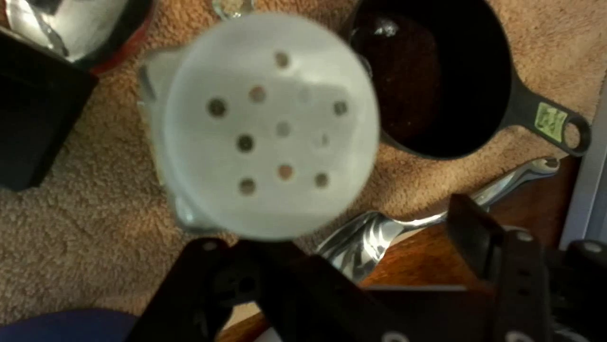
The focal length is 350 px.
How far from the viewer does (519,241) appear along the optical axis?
116 millimetres

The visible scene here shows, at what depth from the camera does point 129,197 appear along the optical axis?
144 millimetres

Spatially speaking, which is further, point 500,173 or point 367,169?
point 500,173

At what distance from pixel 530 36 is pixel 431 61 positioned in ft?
0.28

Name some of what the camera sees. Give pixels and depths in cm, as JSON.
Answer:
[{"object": "shiny metal spoon", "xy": [361, 244], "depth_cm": 18.7}]

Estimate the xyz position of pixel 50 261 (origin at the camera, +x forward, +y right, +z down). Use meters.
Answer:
(0.135, -0.099, 0.034)

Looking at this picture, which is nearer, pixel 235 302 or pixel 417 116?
pixel 235 302

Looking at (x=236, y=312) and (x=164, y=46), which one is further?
(x=236, y=312)

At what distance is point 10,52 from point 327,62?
0.263 feet

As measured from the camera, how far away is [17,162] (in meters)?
0.11

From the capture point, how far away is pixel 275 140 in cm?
6.0

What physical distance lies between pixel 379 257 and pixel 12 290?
163mm

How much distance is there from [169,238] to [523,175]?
0.22m

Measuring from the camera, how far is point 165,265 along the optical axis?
152 mm

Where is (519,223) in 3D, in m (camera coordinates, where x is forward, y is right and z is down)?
(0.255, 0.157, 0.038)

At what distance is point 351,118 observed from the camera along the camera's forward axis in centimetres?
6.5

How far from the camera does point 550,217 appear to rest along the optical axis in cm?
26.8

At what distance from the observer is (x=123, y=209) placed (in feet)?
0.47
